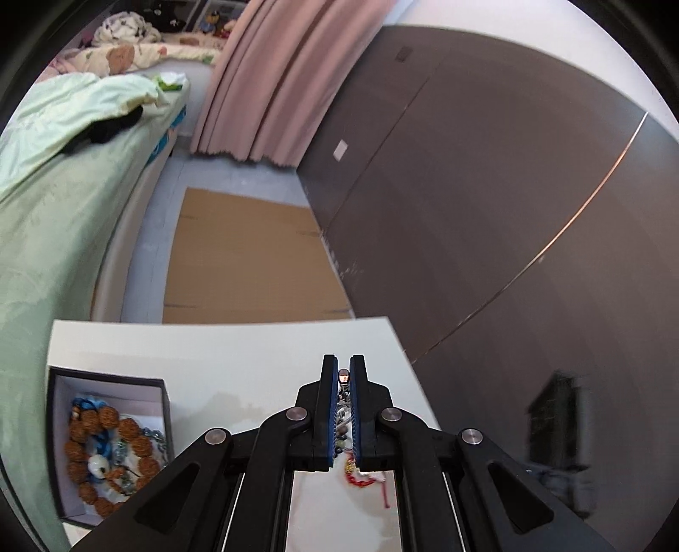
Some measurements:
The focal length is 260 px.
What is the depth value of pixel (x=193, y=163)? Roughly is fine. about 116 centimeters
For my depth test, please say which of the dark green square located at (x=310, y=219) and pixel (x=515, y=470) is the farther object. not in the image
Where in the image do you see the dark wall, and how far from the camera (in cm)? (x=488, y=212), 58 centimeters
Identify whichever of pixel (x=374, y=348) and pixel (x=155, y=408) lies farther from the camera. pixel (x=374, y=348)
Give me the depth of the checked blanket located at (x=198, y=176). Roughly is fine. not visible
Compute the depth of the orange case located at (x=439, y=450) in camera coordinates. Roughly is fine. not in the image
